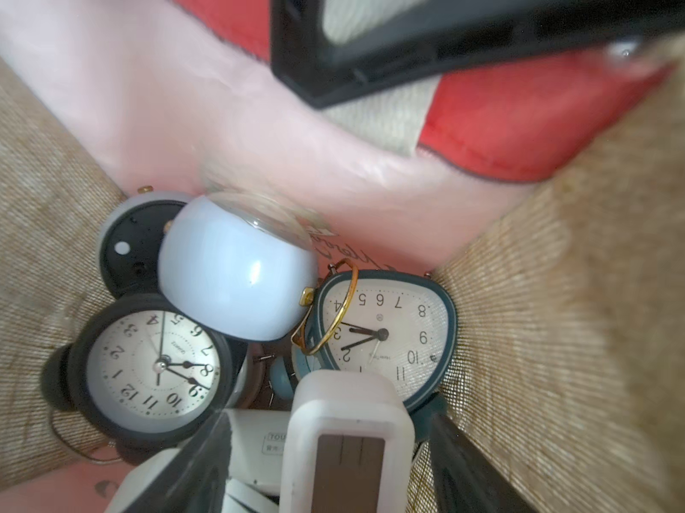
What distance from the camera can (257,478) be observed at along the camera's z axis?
0.519 ft

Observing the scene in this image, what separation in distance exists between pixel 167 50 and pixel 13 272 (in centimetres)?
14.4

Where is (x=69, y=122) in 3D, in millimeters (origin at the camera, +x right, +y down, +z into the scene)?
(-152, -70, 158)

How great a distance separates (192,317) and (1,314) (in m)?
0.109

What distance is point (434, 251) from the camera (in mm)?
156

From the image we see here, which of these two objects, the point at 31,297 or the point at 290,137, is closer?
the point at 290,137

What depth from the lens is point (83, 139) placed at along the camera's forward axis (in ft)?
0.556

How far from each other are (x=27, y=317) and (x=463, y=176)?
239 mm

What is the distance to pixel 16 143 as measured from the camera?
5.39 inches

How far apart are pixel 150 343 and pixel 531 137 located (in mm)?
185

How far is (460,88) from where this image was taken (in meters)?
0.064

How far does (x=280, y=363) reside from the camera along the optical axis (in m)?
0.214

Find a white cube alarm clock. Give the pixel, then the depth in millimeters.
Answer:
[345, 440], 115 millimeters

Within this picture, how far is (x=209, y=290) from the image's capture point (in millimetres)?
139

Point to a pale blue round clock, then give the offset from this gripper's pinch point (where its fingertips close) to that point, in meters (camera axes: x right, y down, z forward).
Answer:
[233, 270], offset (-0.051, -0.045, 0.044)

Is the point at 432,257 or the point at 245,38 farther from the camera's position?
the point at 432,257

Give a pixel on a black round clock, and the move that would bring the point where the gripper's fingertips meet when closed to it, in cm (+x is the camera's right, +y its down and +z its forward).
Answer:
(153,368), offset (-10.4, 0.7, 6.4)

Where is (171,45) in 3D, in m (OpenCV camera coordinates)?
(-0.065, -0.075, 0.109)

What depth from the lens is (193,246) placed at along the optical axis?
141 millimetres

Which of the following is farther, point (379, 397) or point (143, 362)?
point (143, 362)
